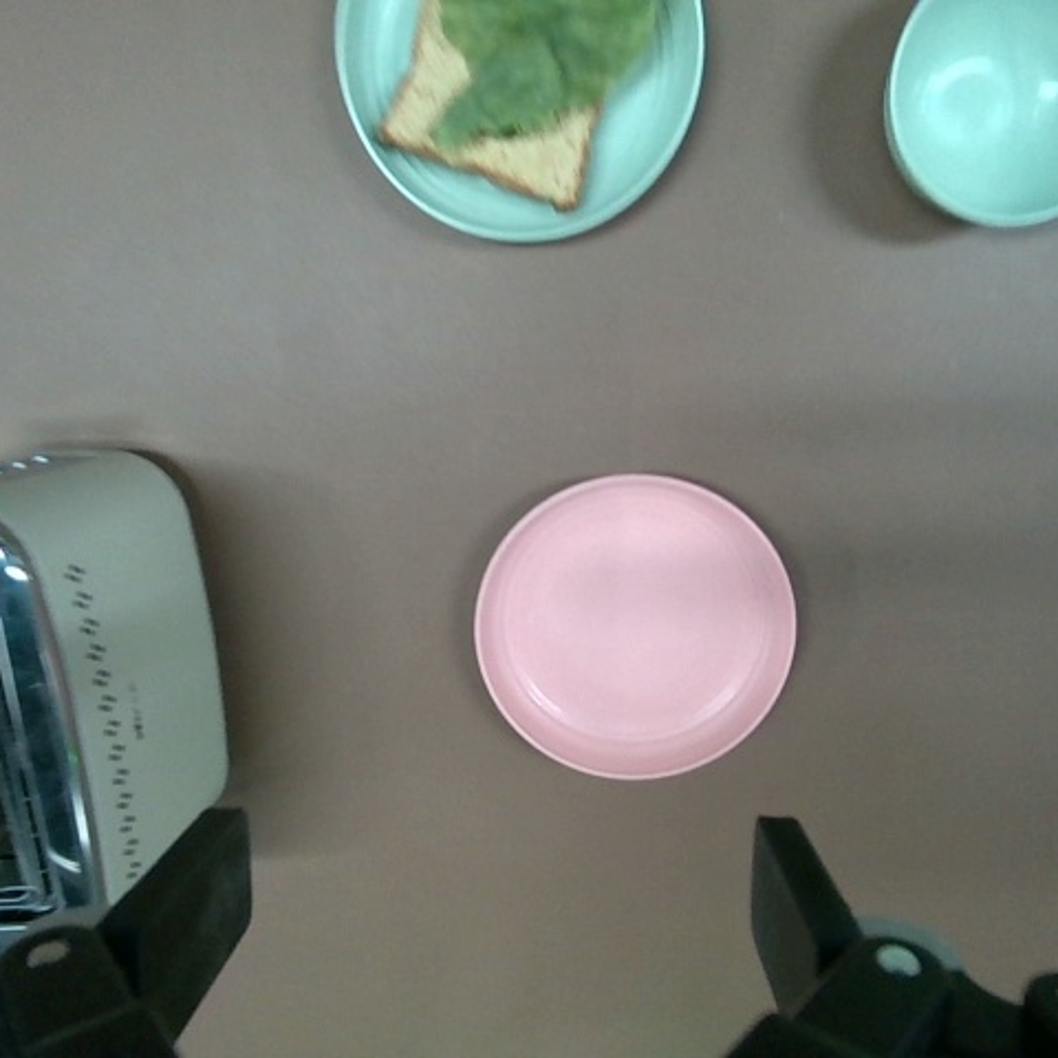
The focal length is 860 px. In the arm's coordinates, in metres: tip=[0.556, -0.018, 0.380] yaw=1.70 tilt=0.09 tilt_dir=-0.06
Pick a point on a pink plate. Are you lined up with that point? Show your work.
Pink plate: pixel (638, 629)
Going straight down, the gripper lands at: (552, 529)
Offset right in the picture ≈ 0.054 m
Offset up in the picture ≈ -0.067 m
Picture right, in the arm's axes = (cos(yaw), sin(yaw)) = (cos(1.70), sin(1.70)) = (-0.129, 0.992)
Picture up, in the arm's axes = (-sin(yaw), cos(yaw)) = (-0.992, -0.129)
Move = offset right × picture right + offset up × picture up = 0.054 × (-0.129, 0.992) + (-0.067) × (-0.992, -0.129) = (0.059, 0.062) m
Goal = tip + move = (0.556, -0.018) + (0.059, 0.062) = (0.615, 0.044) m
Length of the move = √(0.059² + 0.062²) = 0.086 m
Lined up (within 0.02 m)? 0.086 ≥ 0.02, so no
